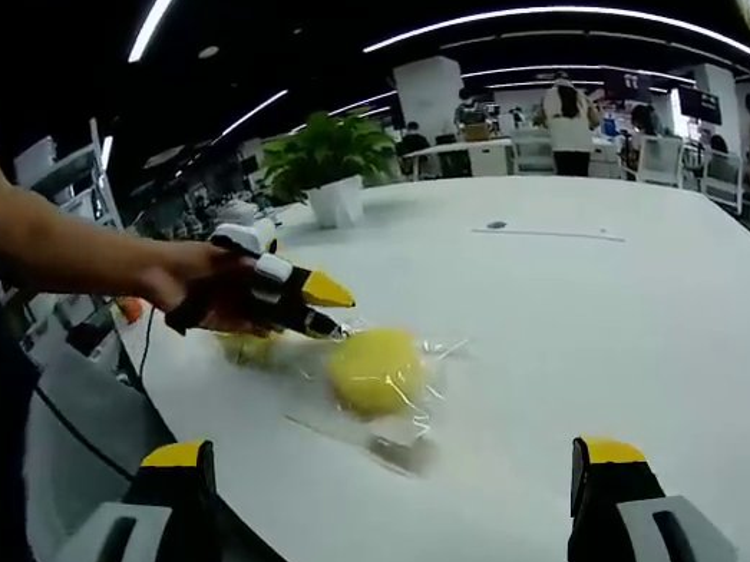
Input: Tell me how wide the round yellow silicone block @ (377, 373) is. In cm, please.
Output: 7.7 centimeters
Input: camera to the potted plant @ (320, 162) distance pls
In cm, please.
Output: 67.7 centimeters
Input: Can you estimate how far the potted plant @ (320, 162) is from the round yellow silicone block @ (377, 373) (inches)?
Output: 24.9 inches
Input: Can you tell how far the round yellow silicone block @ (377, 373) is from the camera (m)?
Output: 0.236 meters
